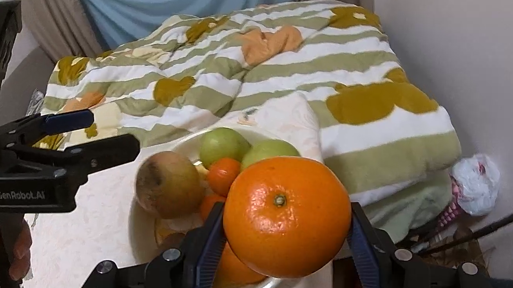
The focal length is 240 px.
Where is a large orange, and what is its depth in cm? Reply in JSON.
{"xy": [288, 207], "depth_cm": 8.9}
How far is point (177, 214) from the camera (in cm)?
21.4
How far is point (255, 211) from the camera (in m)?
0.090
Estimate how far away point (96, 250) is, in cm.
23.3
